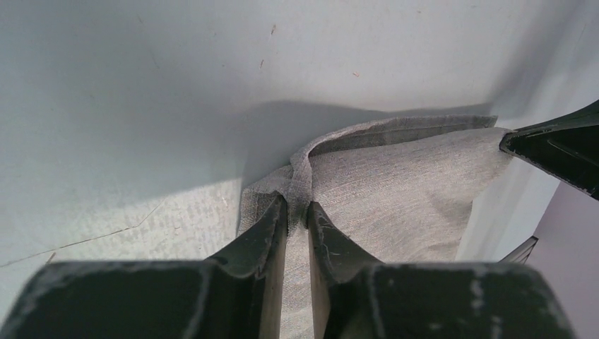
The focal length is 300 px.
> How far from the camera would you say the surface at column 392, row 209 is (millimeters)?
228
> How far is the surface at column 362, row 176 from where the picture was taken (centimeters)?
18.4
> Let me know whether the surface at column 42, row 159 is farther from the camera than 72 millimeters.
yes
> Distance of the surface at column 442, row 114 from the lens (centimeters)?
23.6
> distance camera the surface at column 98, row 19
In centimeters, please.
9.6
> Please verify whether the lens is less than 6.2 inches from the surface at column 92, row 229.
yes
